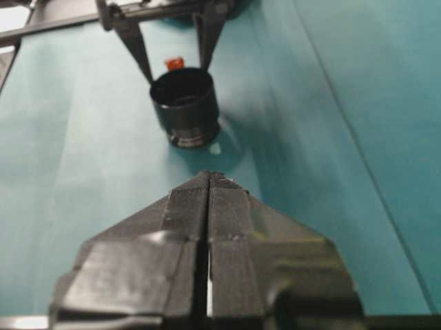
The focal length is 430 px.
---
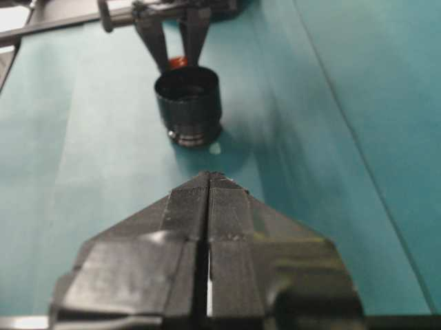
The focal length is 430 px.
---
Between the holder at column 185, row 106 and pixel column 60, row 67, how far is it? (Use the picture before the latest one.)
12.3 inches.

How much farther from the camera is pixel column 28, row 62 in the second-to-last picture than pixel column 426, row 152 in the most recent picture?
9.3 inches.

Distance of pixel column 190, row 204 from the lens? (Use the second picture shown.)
3.4 inches.

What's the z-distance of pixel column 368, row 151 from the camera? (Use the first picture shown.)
17.7 inches.

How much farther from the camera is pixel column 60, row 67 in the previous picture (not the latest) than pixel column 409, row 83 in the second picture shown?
5.5 inches.

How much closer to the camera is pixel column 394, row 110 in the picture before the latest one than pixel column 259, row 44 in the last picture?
5.0 inches.

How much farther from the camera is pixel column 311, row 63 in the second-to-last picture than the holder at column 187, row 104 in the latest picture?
5.0 inches.

